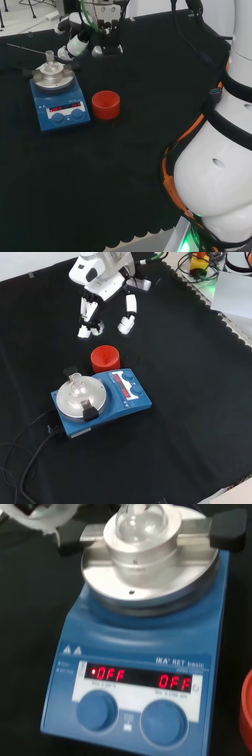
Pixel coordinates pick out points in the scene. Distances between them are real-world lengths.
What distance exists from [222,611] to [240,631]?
5.9 centimetres

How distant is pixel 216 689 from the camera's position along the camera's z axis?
0.325 metres

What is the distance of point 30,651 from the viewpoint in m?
0.406

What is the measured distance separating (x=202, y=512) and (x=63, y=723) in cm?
37.2

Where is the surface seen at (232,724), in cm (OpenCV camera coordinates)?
(9.8, 8.8, 30.3)

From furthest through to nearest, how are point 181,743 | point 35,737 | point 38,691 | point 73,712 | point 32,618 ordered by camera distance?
1. point 32,618
2. point 38,691
3. point 35,737
4. point 73,712
5. point 181,743

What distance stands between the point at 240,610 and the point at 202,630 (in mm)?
95

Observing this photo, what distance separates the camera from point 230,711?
310mm

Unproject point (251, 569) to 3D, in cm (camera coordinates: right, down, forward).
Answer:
(15.5, -7.5, 40.8)

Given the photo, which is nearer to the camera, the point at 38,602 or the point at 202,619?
the point at 202,619

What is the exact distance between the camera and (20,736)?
1.114 feet

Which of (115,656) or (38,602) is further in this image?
(38,602)

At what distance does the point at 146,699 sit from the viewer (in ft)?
0.954

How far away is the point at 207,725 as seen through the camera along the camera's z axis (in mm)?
270

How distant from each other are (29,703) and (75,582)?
0.620 ft

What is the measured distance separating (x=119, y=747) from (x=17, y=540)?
1.406ft

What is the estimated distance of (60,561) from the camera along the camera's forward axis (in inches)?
19.80

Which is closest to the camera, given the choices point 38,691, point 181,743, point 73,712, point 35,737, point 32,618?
point 181,743

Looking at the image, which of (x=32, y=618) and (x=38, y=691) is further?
(x=32, y=618)

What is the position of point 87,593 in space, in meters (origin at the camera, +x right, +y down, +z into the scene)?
(-0.045, -0.042, 0.365)

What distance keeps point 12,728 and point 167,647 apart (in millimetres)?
191

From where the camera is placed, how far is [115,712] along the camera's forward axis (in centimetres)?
29.4

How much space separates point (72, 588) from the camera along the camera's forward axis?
18.10 inches
